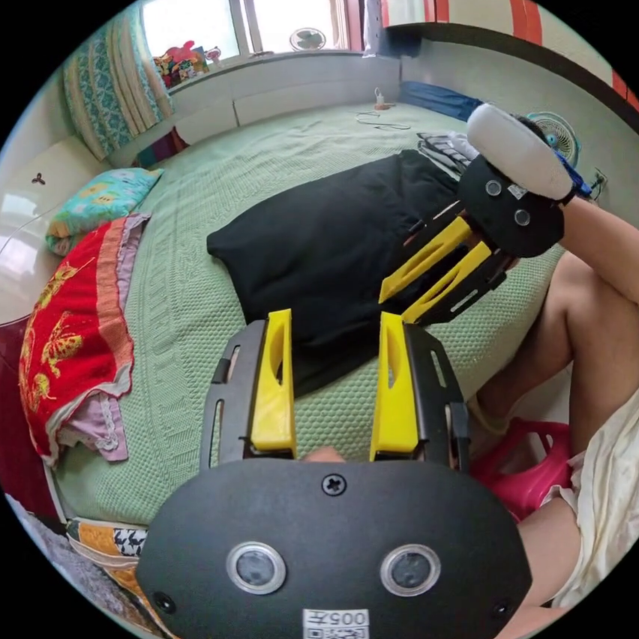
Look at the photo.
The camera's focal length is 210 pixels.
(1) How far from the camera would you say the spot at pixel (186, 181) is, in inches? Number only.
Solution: 24.3
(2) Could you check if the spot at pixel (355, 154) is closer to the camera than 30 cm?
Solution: no
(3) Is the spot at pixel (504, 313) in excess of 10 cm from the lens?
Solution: yes
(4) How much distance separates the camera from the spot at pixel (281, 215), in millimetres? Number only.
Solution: 360
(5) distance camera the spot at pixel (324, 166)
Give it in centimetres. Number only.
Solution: 45.8
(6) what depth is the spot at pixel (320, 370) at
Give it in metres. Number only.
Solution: 0.240
